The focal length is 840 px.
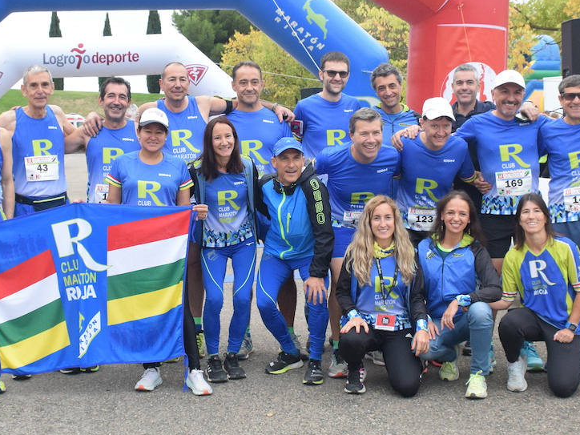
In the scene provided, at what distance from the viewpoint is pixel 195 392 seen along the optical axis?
17.2 feet

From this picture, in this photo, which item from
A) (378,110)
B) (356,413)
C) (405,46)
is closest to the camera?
(356,413)

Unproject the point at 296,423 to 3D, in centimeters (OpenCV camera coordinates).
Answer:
(3, 114, 469)

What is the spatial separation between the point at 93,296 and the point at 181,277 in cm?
58

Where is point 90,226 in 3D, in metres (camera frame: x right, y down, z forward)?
(-1.29, 0.06, 5.37)

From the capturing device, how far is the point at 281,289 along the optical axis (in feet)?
18.8

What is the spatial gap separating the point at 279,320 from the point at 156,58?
1420 cm

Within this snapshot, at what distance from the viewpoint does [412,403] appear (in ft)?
16.6

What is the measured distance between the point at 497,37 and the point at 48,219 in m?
6.25

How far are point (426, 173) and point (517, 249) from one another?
0.76 m

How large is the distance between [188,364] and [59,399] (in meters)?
0.82

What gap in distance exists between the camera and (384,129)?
19.9 ft

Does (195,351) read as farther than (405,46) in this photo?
No

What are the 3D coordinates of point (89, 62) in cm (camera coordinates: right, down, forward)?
(-448, -347, 1841)

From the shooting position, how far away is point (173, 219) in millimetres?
5397

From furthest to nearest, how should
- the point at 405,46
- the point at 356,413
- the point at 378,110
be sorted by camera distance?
the point at 405,46
the point at 378,110
the point at 356,413

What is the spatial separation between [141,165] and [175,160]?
235 mm

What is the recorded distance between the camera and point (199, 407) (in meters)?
5.00

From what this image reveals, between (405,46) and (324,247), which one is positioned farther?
(405,46)

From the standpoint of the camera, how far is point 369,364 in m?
5.96

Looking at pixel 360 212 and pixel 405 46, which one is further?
pixel 405 46

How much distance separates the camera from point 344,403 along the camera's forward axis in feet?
16.6

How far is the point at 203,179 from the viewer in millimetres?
5510
